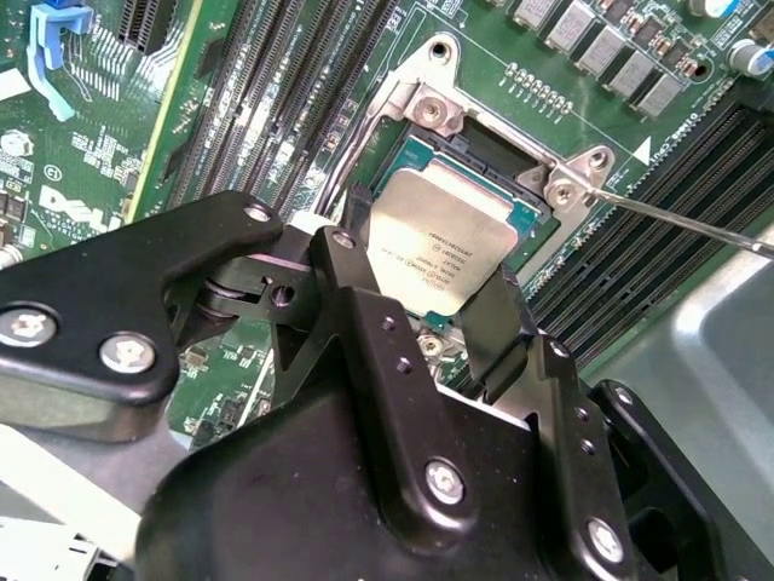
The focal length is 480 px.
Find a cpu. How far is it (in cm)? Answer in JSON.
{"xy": [446, 234], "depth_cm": 14.3}
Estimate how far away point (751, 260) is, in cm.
15.6
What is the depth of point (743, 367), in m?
0.15
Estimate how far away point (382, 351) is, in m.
0.08
